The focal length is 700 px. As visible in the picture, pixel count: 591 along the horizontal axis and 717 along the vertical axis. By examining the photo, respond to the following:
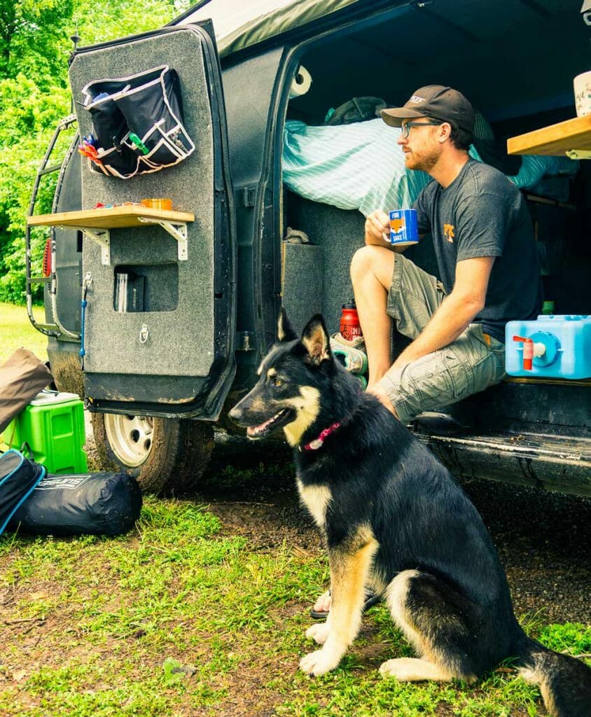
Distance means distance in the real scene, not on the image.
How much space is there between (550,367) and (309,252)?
1715 millimetres

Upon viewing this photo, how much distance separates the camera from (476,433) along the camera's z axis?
10.2 ft

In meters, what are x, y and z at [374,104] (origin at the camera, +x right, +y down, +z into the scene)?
(0.52, -1.65, 4.59)

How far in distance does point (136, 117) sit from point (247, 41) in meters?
0.77

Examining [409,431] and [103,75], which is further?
[103,75]

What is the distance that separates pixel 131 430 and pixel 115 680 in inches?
85.7

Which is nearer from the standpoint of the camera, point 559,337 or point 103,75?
point 559,337

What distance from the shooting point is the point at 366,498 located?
252 centimetres

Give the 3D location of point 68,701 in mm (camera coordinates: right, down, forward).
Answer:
(-724, 1094, 2242)

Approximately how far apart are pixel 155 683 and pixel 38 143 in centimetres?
2164

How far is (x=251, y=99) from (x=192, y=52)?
431 millimetres

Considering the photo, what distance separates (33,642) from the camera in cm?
268

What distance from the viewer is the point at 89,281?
4.07m

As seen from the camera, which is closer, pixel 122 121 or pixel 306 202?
pixel 122 121

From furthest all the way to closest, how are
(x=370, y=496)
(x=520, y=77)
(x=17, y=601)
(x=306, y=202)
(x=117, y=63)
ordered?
1. (x=520, y=77)
2. (x=306, y=202)
3. (x=117, y=63)
4. (x=17, y=601)
5. (x=370, y=496)

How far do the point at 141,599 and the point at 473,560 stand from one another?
1434mm

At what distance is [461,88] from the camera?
17.0 ft

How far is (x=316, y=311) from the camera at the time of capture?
4109mm

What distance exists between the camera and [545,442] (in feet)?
9.39

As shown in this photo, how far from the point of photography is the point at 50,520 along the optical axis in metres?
3.53

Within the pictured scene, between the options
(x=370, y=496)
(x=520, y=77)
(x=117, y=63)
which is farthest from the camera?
(x=520, y=77)

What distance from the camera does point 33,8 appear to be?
930 inches

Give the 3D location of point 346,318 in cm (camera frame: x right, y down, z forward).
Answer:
(28, -22, 389)
